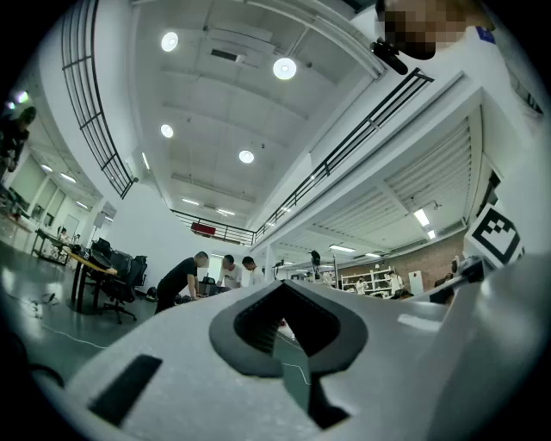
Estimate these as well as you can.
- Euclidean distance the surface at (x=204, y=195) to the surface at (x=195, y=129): 405 cm
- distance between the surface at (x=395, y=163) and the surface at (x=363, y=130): 119 cm
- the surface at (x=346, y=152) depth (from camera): 231 cm
